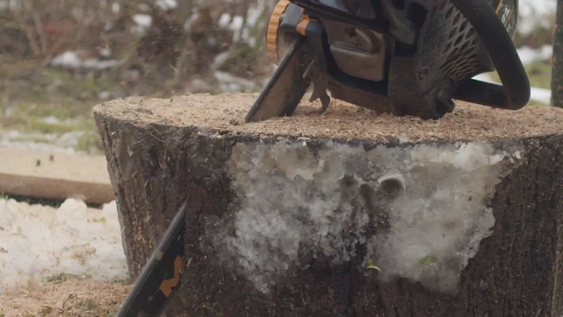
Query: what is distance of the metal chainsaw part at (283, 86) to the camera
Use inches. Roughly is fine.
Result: 60 in
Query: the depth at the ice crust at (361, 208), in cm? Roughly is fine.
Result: 132 cm
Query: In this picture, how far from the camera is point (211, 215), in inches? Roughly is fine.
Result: 55 in
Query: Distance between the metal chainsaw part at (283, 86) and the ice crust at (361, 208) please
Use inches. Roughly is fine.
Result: 11 in
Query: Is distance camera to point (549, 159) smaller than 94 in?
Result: Yes
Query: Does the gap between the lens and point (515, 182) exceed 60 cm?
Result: Yes
